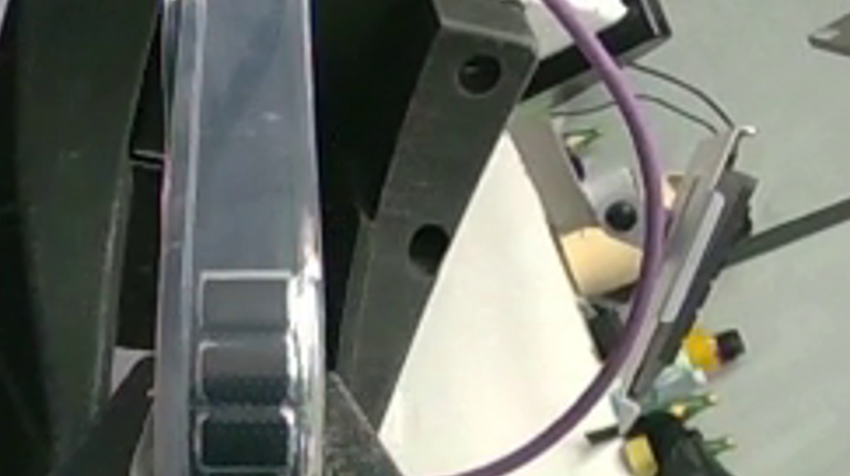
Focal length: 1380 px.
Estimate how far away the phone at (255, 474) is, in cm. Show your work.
True size ≈ 1.2 cm
Opposite edges: (152, 474), (320, 474)
Apparent size = 320 - 152 = 168 px
Distance from the camera = focal length * true size / apparent size = 1380 * 1.2 / 168 = 9.9 cm
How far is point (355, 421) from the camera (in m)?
0.120
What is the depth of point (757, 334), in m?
2.828
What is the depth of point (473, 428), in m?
2.653
